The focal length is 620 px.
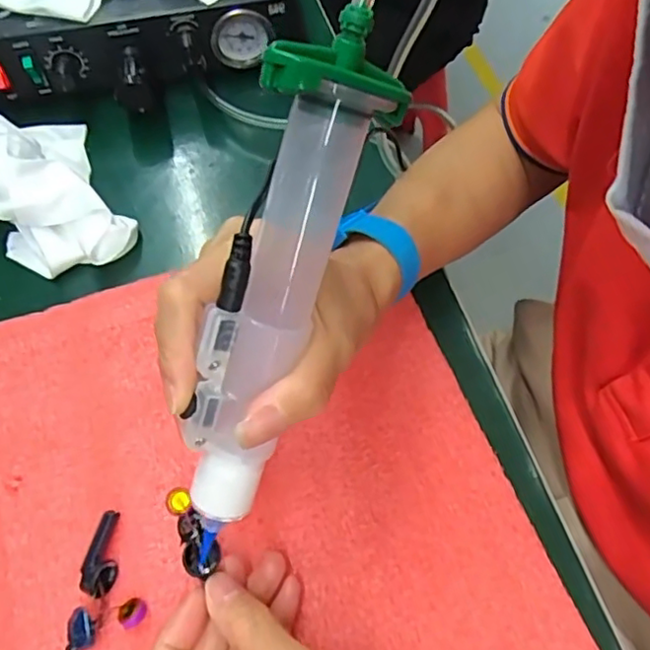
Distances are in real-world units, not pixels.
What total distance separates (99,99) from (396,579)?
1.223 feet

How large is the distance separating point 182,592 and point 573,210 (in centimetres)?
27.3

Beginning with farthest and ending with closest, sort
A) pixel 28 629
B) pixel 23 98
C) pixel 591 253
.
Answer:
pixel 23 98
pixel 591 253
pixel 28 629

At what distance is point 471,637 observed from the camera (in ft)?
0.889

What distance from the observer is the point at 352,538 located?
0.292m

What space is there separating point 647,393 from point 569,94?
0.481 ft

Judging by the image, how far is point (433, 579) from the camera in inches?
11.11

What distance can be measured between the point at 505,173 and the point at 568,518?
0.684 ft

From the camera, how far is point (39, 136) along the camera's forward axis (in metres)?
0.424

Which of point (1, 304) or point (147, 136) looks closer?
point (1, 304)

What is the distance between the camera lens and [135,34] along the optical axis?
15.98 inches

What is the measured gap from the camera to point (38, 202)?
0.357 m

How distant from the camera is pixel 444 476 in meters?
0.303

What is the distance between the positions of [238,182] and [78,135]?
0.395ft

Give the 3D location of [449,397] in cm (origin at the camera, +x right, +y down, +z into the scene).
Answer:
(6.4, 3.6, 32.1)

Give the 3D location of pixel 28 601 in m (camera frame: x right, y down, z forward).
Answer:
(-0.129, 0.119, 0.281)

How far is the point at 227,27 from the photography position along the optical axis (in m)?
0.416

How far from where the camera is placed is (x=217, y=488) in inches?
9.16

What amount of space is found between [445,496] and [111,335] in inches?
7.63

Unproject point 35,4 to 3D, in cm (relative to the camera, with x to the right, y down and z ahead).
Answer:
(-18.9, -21.0, 39.3)

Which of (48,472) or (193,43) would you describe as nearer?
(48,472)

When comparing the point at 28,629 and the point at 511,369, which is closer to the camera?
the point at 28,629

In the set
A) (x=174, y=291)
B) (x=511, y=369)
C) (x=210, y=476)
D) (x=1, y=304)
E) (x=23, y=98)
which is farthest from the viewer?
(x=511, y=369)
